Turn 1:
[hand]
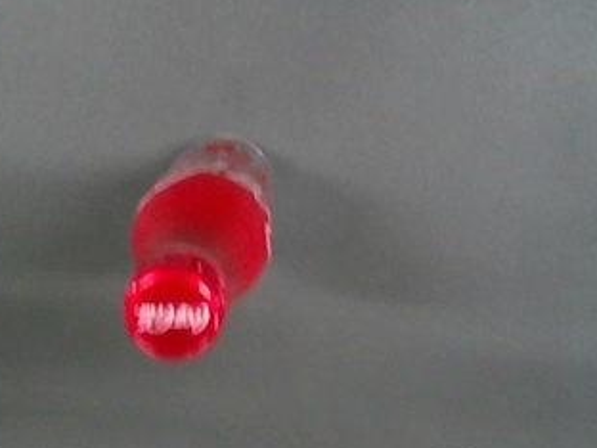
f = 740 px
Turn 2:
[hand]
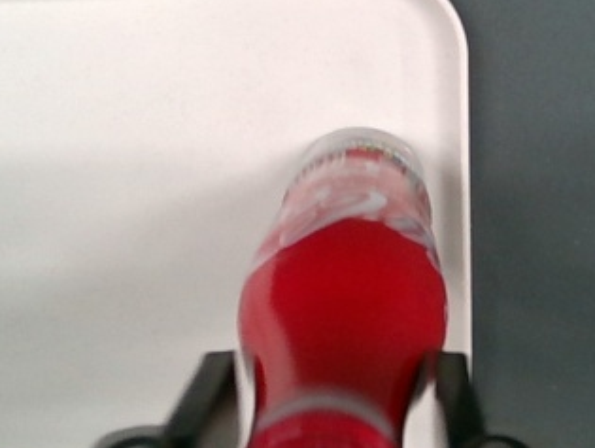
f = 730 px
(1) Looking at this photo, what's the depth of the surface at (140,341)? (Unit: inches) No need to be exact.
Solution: 12
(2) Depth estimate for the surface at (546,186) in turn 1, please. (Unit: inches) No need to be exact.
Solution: 15
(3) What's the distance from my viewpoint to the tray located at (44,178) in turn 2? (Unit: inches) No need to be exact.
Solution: 12
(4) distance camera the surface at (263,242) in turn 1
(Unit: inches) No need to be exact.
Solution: 11
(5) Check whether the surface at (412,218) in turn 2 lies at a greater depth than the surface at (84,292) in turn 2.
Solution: no
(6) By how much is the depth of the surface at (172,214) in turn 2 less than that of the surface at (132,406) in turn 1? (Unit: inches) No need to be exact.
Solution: 4
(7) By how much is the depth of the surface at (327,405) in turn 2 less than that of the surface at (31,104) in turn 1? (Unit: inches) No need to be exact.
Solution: 10
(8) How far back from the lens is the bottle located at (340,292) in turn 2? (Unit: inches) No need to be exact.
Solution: 6
